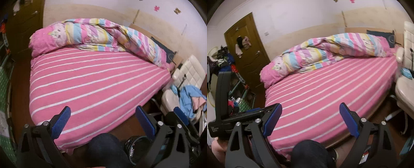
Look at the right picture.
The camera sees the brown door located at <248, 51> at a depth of 128.4 cm.
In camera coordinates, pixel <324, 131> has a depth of 34.7 cm.
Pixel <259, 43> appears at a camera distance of 133.0 cm.
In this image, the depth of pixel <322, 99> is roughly 46.8 cm.
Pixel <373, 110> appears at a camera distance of 48.4 cm.
